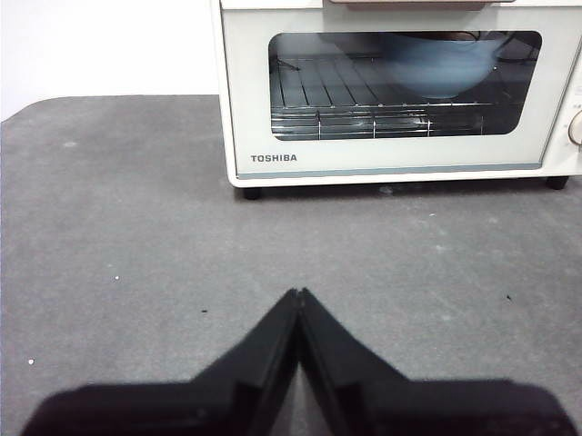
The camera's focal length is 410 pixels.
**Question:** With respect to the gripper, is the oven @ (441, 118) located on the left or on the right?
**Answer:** That's right.

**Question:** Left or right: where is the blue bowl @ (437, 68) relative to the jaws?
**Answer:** Right, as far as I can tell.

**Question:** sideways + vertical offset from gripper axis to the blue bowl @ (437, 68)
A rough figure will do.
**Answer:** You'd move 0.11 m to the right and 0.07 m up.

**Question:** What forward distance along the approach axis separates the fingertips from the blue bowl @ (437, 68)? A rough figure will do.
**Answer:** About 0.26 m, forward only.

